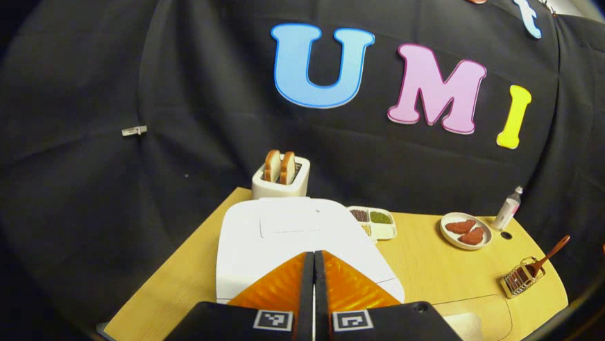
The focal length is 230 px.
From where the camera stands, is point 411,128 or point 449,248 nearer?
point 449,248

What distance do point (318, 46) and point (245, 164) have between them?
52.6 cm

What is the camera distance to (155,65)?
1.981 ft

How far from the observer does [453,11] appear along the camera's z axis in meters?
0.443

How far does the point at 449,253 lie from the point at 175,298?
0.697 m

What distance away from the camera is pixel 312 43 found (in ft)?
1.943

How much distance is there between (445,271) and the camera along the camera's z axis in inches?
17.13

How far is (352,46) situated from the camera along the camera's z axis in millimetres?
577

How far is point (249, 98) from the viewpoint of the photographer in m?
0.694

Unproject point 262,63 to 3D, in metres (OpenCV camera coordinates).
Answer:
(-0.135, -0.395, 0.642)

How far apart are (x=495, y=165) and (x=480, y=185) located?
0.360ft

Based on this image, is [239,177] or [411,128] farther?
[239,177]

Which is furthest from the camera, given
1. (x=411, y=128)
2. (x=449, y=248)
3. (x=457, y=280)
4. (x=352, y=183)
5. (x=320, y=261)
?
(x=352, y=183)

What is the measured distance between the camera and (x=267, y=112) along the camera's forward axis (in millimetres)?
711

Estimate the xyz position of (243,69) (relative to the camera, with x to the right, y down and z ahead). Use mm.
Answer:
(-201, -379, 656)

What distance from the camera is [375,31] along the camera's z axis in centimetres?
54.5

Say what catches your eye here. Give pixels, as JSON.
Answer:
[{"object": "lidded rice cooker", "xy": [295, 237]}]

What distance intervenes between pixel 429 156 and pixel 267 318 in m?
0.757
